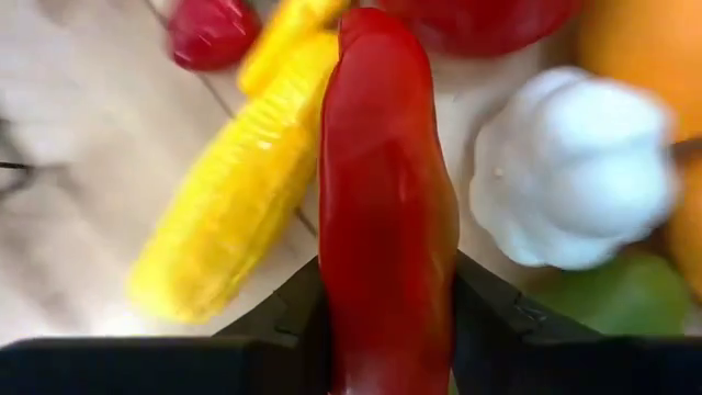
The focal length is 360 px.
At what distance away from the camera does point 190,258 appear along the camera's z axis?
12.1 cm

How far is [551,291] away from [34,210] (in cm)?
22.6

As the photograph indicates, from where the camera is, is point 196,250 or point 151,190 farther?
point 151,190

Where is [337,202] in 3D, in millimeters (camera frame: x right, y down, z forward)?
(-4, 0, 74)

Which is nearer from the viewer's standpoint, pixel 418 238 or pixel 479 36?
pixel 418 238

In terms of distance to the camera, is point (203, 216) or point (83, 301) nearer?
point (203, 216)

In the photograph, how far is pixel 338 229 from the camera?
74 mm

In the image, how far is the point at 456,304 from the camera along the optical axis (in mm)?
84

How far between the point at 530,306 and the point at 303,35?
4.37 inches

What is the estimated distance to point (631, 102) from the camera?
0.092 metres

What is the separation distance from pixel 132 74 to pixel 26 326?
13.6 centimetres

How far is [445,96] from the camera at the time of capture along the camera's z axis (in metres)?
0.141

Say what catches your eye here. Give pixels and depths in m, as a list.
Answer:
- long red pepper [383, 198]: 0.073 m
- yellow corn cob [237, 188]: 0.120 m
- white bulb [570, 165]: 0.089 m

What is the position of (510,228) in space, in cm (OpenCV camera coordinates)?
(4.8, 0.9, 10.9)

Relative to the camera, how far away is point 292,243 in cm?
15.5

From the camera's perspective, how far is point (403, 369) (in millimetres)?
77

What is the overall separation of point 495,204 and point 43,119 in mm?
197

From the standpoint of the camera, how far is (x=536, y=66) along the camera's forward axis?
0.136 m
